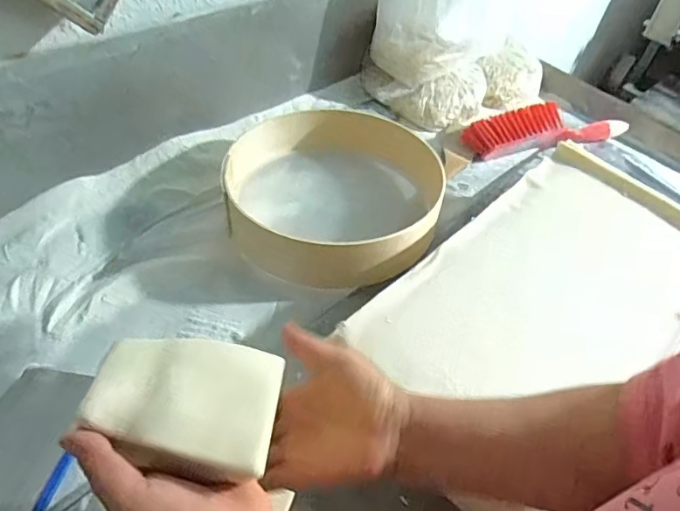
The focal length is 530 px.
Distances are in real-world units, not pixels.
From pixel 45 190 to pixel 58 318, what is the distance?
19.0 centimetres

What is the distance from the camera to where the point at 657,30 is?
1755 millimetres

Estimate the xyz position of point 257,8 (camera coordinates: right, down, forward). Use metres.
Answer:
(-0.117, -0.349, 0.742)

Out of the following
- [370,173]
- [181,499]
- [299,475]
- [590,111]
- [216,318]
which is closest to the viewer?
[181,499]

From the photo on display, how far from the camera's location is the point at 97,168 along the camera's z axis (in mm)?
736

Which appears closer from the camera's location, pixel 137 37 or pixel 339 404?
pixel 339 404

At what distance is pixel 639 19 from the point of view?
1.756 m

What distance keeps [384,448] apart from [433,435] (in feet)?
0.114

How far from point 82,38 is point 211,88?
230 mm

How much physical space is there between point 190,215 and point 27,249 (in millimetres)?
198

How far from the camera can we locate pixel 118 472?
289mm

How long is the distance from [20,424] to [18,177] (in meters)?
0.308

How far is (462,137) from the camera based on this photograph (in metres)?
0.871

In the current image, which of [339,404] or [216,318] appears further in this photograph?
[216,318]

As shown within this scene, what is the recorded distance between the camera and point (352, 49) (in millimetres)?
951

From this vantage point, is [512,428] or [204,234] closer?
[512,428]

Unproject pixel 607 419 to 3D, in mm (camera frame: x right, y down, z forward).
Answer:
(176, 108, 346)

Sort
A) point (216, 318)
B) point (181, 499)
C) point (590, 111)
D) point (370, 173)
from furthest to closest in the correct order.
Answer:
point (590, 111), point (370, 173), point (216, 318), point (181, 499)

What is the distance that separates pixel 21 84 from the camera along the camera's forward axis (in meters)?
0.599

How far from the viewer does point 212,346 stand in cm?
35.2

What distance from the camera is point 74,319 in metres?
0.591

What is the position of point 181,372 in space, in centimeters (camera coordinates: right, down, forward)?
(-10.0, 7.3, 33.1)

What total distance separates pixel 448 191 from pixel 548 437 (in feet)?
1.705
